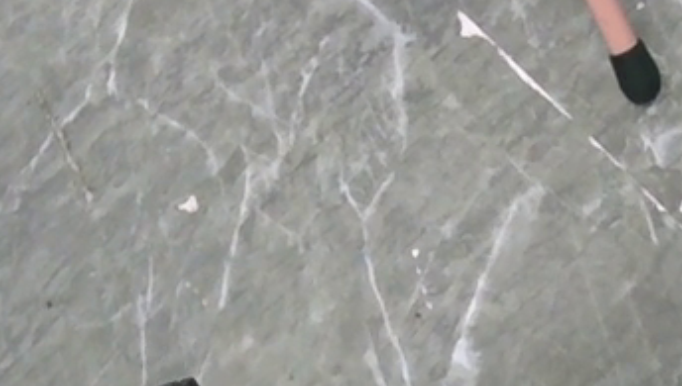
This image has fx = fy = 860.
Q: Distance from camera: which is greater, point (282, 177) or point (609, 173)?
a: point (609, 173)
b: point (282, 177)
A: b
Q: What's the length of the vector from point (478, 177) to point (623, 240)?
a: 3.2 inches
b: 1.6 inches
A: a
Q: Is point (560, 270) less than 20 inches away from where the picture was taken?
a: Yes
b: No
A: a
